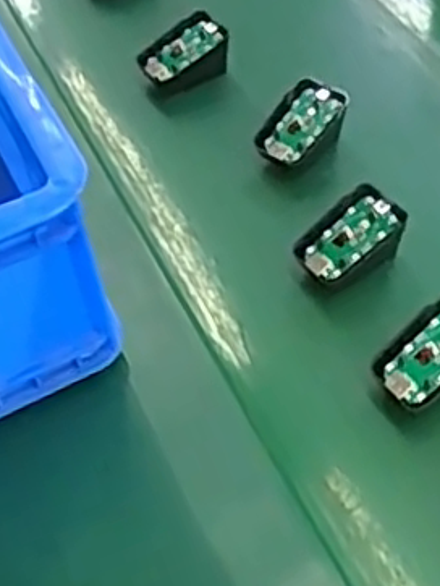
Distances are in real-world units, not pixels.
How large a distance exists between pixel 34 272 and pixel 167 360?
5.18 inches

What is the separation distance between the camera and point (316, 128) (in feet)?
2.187

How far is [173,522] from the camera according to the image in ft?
1.616

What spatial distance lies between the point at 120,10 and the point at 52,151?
0.437m

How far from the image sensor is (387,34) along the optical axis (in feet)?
2.654

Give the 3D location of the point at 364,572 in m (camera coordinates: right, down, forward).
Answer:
(0.073, 0.138, 0.477)

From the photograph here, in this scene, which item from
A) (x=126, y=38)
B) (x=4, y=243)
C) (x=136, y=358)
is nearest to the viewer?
(x=4, y=243)

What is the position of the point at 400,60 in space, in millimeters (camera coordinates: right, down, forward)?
(157, -202, 798)

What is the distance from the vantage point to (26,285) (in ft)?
1.569

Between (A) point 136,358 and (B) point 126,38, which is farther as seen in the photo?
(B) point 126,38

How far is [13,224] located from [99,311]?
10.2 cm

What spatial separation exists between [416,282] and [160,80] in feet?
0.884

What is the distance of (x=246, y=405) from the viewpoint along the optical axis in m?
0.554

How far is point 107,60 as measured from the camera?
2.871 feet

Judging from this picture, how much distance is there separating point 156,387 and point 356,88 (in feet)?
1.216

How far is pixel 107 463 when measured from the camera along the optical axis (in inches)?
20.37

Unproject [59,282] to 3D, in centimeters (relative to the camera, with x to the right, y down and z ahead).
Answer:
(-8.1, -0.6, 48.8)

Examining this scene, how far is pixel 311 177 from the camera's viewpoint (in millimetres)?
671

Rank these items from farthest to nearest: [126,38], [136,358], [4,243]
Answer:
[126,38] > [136,358] > [4,243]

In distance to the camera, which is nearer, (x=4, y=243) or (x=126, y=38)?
(x=4, y=243)

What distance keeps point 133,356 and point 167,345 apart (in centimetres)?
2.1

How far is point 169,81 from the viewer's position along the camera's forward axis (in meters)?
0.727
